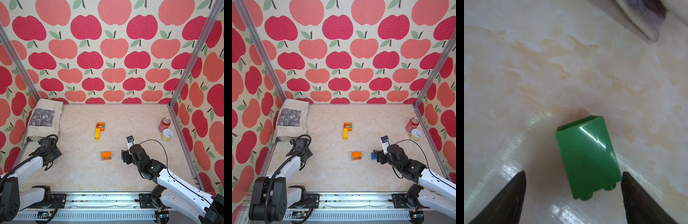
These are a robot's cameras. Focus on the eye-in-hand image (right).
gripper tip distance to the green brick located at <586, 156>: 0.02 meters.
